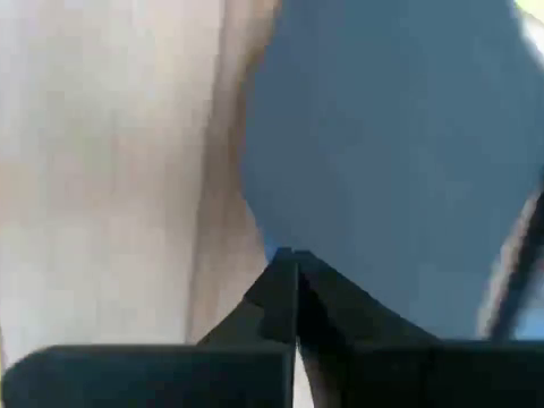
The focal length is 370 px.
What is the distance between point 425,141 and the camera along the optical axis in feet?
0.729

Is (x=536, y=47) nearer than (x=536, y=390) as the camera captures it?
No

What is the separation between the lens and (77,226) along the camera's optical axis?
126 millimetres

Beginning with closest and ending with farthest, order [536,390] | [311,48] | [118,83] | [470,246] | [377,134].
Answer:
1. [536,390]
2. [118,83]
3. [311,48]
4. [377,134]
5. [470,246]

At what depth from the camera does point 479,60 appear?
0.228 metres

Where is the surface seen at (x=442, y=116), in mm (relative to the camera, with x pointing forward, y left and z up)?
(224, -103, 53)

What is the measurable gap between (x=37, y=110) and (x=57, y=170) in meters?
0.019

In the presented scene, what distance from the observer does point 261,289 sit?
77 millimetres

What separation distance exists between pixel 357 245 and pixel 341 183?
0.045 m

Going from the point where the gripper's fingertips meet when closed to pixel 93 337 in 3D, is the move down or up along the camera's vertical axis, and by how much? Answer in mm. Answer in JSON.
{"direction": "down", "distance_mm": 33}

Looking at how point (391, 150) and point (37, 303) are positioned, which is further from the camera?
point (391, 150)

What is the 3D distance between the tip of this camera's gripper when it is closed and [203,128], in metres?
0.067

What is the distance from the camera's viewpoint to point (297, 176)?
0.575 feet

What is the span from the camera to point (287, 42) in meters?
0.150

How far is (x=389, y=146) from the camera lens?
206 millimetres

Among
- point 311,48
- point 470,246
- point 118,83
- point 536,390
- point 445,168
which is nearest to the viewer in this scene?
point 536,390

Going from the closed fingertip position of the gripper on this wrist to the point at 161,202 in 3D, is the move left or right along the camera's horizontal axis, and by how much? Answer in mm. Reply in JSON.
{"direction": "left", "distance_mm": 51}

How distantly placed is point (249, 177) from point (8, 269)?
9.4 centimetres

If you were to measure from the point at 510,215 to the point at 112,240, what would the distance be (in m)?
0.327

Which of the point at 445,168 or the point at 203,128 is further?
the point at 445,168

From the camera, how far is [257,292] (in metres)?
0.076

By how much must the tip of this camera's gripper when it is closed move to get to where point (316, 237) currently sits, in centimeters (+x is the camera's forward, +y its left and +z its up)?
(8.7, -1.5, 0.1)

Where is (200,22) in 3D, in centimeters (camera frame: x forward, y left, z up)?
(12.8, 2.5, 6.4)

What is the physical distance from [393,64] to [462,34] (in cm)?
5.9

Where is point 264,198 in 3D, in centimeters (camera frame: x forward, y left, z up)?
(16.9, 0.3, 0.2)

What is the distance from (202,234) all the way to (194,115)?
50 mm

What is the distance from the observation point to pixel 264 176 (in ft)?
0.540
